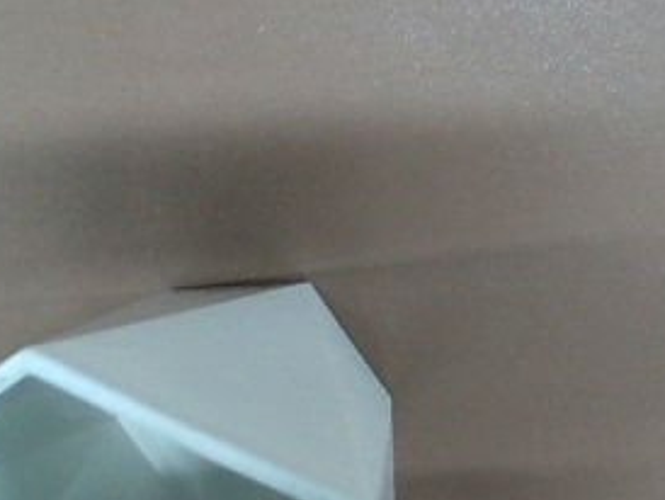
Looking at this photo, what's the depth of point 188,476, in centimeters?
21.4 cm
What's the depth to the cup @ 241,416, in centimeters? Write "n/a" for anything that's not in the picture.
13.5 cm
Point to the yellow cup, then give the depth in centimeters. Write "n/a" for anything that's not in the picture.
n/a
